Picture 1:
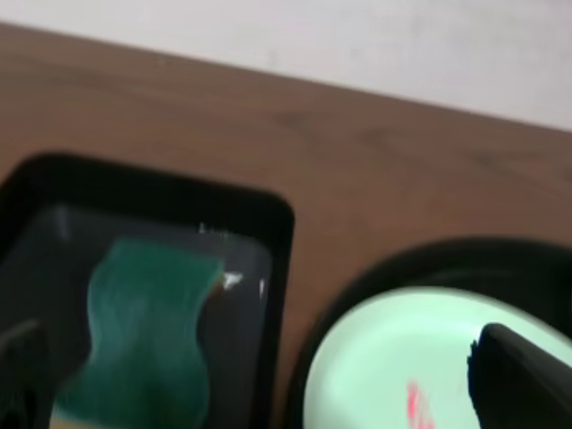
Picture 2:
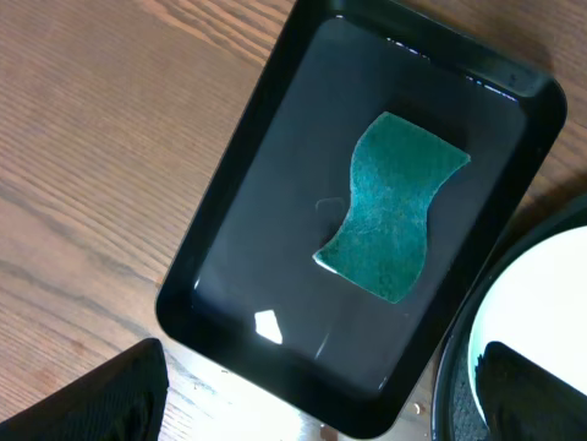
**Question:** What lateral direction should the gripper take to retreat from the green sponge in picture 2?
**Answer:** left

